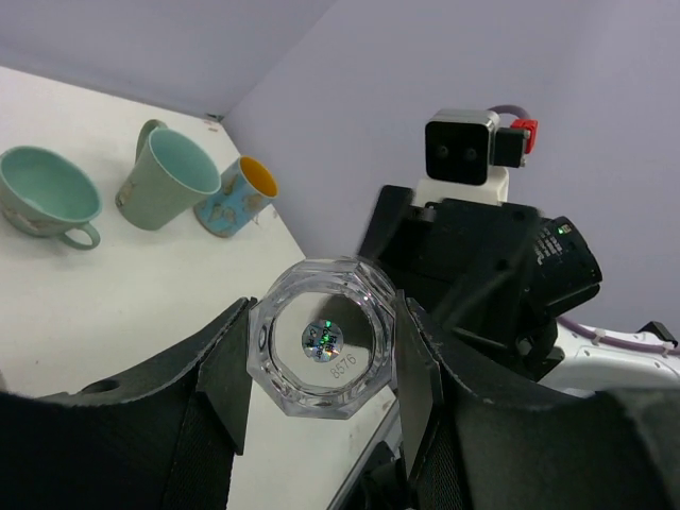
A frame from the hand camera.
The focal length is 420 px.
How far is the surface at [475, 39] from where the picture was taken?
30.0 in

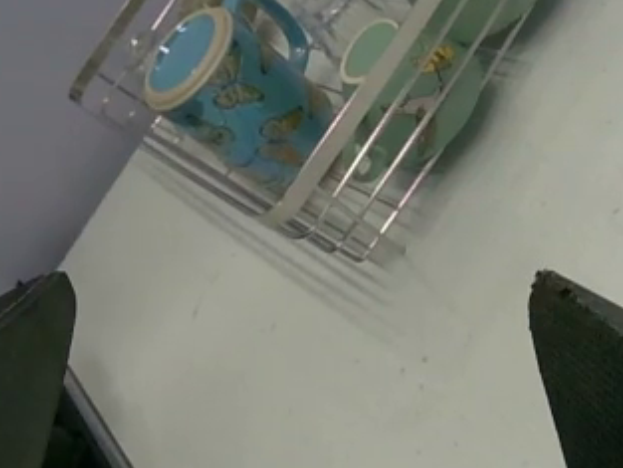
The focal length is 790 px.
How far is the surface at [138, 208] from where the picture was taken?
29.6 in

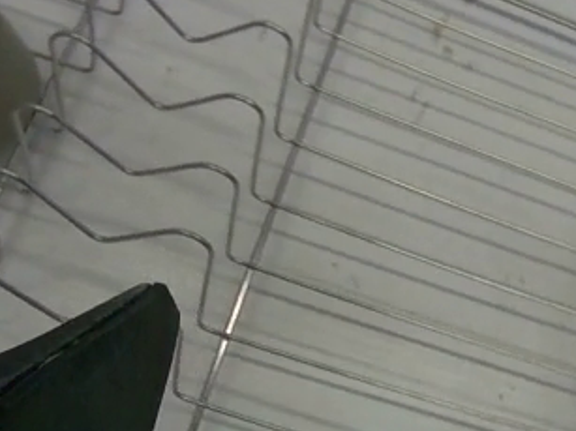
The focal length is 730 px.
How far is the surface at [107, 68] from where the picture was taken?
14.5 in

